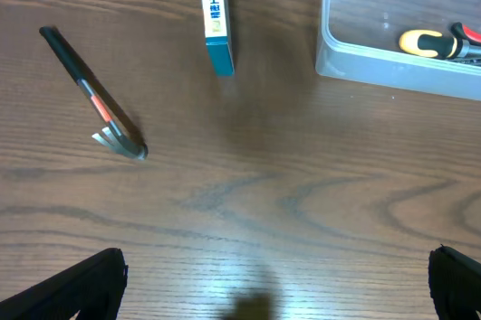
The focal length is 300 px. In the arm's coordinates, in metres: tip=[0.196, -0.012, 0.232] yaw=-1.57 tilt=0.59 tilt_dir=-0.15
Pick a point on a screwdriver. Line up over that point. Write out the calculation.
Screwdriver: at (426, 43)
Where the gripper would land: (262, 213)
Gap right in the picture ≈ 0.187 m
Gap up in the picture ≈ 0.198 m
Picture right, in the arm's axes = (cos(yaw), sin(yaw)) = (cos(-1.57), sin(-1.57)) = (0.001, -1.000)
Picture up, in the arm's axes = (-sin(yaw), cos(yaw)) = (1.000, 0.001)
Move = gap right · picture right + gap up · picture up = 0.187 · (0.001, -1.000) + 0.198 · (1.000, 0.001) = (0.198, -0.187) m
New position = tip + move = (0.196, -0.012) + (0.198, -0.187) = (0.394, -0.199) m
Length of the move = √(0.198² + (-0.187)²) = 0.272 m
Lined up to begin with (within 0.02 m)? 0.272 ≥ 0.02, so no
